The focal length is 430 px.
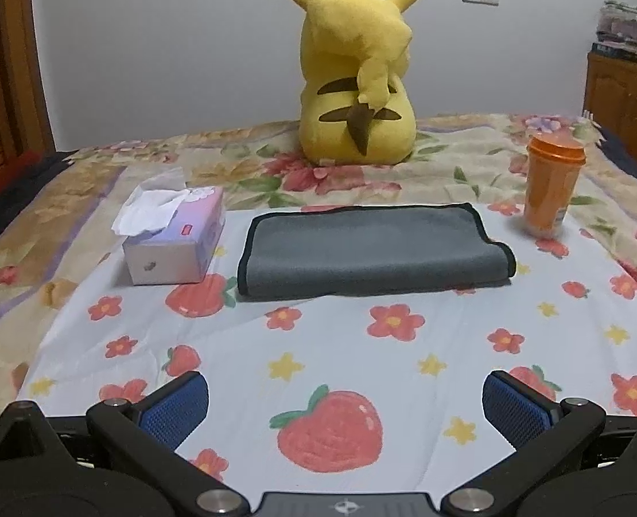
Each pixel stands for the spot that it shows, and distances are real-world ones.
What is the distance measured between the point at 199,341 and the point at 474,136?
0.831 meters

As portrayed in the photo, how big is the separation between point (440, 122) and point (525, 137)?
0.223m

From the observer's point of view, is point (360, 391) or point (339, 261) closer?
point (360, 391)

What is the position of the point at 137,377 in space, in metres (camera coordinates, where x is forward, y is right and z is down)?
(0.341, -0.160, 0.102)

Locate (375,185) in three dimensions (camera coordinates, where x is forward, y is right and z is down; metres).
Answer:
(0.719, 0.095, -0.124)

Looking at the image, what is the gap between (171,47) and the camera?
1.557 m

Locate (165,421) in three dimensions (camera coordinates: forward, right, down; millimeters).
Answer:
(110, -44, 46)

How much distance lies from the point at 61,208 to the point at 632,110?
77.07 inches

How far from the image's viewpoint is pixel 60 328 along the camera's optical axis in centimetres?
39.8

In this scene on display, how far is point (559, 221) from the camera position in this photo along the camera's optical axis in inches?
20.11

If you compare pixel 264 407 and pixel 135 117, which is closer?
pixel 264 407

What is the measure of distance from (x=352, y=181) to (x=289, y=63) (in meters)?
1.131

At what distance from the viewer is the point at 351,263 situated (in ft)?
1.481

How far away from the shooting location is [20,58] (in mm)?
1348

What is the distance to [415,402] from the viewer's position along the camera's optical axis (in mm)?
312

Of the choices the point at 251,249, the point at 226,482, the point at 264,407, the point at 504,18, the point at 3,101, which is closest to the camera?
the point at 226,482

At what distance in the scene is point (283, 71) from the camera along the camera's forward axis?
164.8cm

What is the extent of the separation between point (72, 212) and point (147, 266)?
327mm

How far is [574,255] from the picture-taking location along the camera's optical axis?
486mm

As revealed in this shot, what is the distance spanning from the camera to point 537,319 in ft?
1.264

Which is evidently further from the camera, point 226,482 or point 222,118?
point 222,118

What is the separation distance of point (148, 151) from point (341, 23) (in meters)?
0.542

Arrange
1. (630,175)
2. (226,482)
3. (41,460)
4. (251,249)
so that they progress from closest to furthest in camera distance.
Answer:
(41,460)
(226,482)
(251,249)
(630,175)
